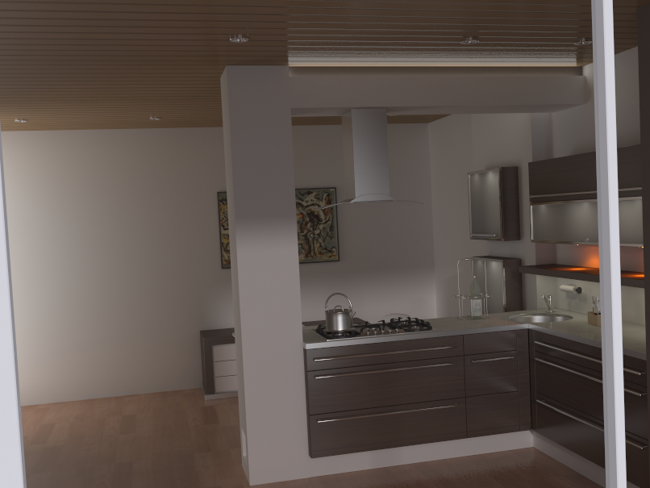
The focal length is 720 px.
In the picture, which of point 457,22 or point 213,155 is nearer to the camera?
point 457,22

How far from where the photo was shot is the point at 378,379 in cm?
473

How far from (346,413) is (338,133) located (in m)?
3.82

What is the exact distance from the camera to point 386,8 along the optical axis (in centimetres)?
345

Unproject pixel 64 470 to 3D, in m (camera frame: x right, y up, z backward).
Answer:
(-1.87, -1.62, -5.09)

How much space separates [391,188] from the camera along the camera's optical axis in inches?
311

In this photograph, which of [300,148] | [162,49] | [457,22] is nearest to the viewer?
[457,22]

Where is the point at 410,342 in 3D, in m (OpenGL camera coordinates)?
(0.57, -0.66, -4.78)

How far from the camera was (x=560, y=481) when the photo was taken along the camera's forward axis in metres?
4.44

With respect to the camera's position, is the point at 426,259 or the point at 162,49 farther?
the point at 426,259

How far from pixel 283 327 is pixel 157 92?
204 centimetres

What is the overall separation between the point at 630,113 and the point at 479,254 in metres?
2.21

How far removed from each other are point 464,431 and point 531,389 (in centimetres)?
56

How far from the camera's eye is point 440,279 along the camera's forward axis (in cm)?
789

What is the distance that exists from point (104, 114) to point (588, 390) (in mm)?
4456

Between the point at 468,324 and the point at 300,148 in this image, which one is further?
the point at 300,148

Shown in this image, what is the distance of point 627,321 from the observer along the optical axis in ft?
15.8

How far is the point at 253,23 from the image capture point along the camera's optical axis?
11.8 feet

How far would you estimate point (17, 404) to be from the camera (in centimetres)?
107

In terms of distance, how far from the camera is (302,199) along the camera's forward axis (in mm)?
7641

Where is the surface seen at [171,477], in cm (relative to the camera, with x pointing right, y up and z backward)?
(-104, -159, -483)

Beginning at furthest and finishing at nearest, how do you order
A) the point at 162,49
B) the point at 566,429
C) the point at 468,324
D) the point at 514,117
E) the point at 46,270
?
the point at 46,270 > the point at 514,117 > the point at 468,324 > the point at 566,429 > the point at 162,49

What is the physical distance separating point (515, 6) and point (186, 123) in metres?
4.22
